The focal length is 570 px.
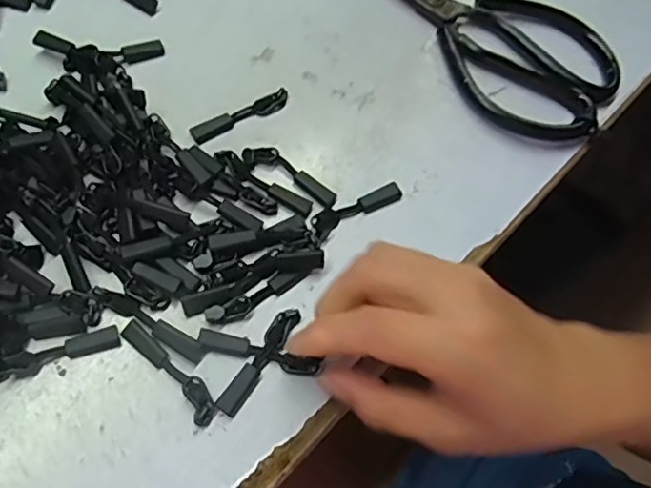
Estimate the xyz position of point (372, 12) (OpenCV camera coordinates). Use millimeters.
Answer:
(28, -143, 362)

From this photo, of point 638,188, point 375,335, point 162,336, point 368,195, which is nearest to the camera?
point 375,335

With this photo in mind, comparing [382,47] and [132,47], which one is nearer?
[132,47]

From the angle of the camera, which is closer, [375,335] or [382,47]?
[375,335]

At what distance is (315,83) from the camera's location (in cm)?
33.5

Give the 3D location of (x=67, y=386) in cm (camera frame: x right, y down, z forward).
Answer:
(-11.4, 6.3, 24.3)

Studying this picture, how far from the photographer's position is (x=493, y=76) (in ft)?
1.16

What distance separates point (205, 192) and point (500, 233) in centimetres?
15.6

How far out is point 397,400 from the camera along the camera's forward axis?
0.23 metres

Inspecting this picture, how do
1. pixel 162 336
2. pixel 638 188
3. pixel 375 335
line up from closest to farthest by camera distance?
pixel 375 335
pixel 162 336
pixel 638 188

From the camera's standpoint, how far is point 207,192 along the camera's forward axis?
0.950 ft

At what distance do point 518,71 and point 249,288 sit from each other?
210 mm

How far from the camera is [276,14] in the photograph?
0.36 m

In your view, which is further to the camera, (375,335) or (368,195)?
(368,195)

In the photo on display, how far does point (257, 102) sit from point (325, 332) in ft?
0.49

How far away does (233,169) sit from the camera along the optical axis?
0.30m

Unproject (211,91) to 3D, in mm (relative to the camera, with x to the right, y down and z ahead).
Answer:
(-65, -86, 320)

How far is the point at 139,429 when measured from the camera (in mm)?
242

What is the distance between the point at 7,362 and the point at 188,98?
0.17 meters

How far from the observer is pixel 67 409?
0.785 feet

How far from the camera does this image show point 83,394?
243 mm

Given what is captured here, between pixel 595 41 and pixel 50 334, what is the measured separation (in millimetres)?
358

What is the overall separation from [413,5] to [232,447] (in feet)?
0.92
